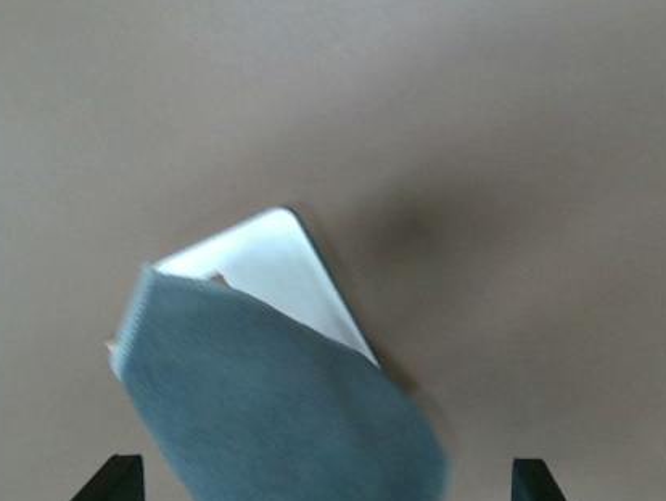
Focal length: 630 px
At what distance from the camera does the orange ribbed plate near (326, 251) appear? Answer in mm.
Not in frame.
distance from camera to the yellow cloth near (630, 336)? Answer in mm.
Not in this picture.
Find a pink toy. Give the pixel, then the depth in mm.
No pink toy in view.
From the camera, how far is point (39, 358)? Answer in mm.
463
